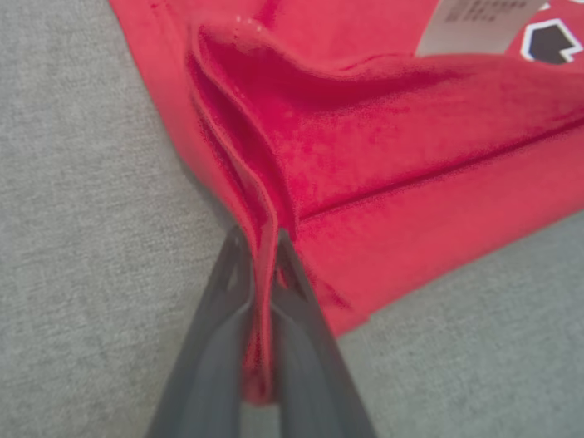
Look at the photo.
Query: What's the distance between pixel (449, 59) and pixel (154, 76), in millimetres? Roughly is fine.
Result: 91 mm.
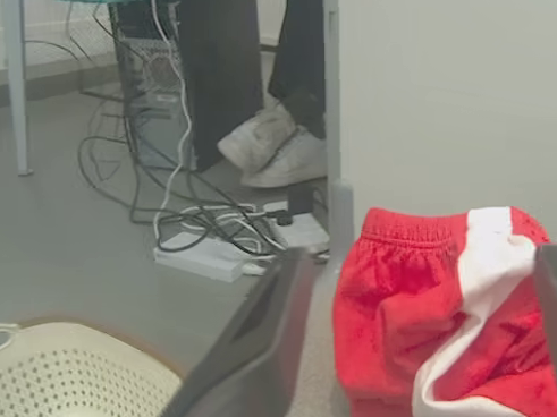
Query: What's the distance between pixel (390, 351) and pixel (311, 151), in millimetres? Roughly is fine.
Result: 1137 mm.
